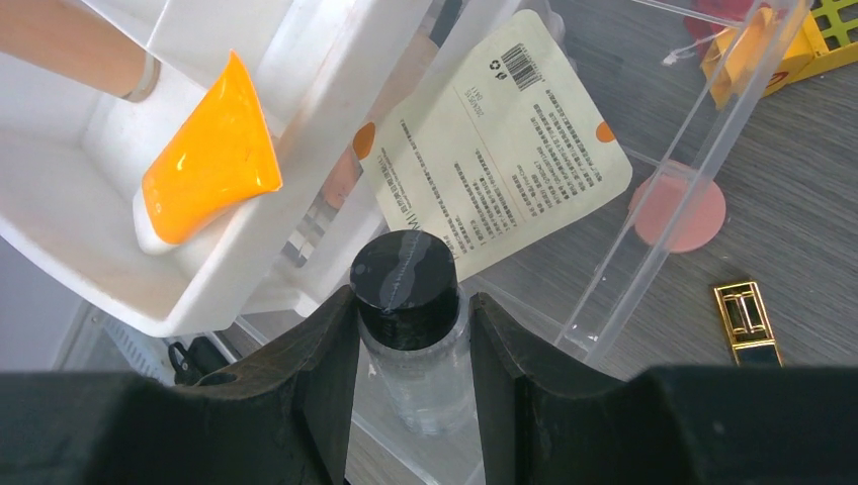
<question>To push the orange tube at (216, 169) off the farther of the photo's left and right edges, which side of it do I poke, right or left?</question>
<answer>left</answer>
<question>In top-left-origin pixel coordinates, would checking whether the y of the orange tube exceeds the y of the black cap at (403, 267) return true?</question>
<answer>no</answer>
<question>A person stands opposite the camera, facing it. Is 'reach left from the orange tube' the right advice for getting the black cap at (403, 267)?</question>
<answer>yes</answer>
